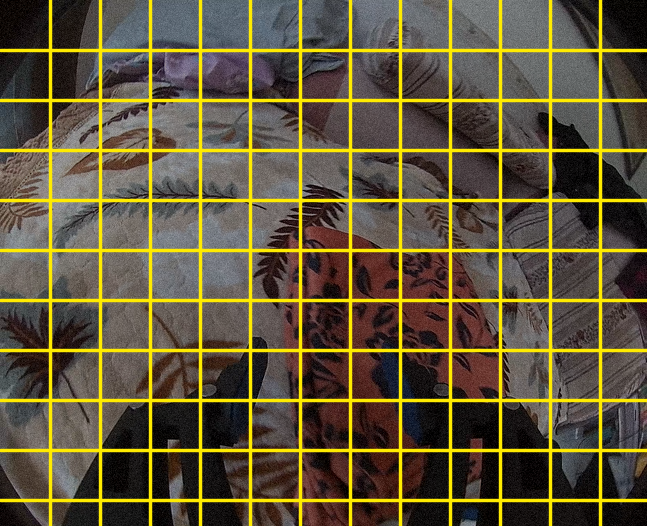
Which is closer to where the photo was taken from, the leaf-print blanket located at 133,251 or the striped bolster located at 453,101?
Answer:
leaf-print blanket
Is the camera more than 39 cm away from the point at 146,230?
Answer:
No.
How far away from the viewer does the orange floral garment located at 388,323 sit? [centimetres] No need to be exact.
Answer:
20
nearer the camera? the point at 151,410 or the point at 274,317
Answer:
point at 151,410
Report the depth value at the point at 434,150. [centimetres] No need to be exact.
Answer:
55
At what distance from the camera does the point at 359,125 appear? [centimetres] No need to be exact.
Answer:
49
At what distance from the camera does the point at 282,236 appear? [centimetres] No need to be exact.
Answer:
27
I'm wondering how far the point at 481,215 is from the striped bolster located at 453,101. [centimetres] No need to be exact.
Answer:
37
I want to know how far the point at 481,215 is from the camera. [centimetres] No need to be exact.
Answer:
63
